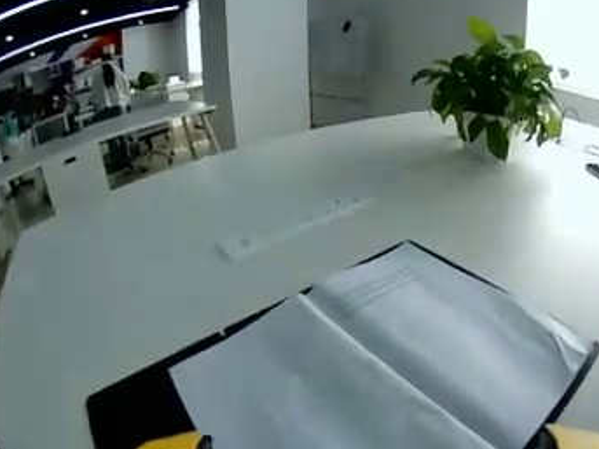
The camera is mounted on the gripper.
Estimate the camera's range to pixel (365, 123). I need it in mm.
1306 mm
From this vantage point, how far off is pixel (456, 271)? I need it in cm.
44.2 cm
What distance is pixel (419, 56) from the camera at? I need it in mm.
2659 mm
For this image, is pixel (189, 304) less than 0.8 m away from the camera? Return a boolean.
true
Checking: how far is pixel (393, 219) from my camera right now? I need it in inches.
23.7 in
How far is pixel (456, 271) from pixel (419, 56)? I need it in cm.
274.0 cm
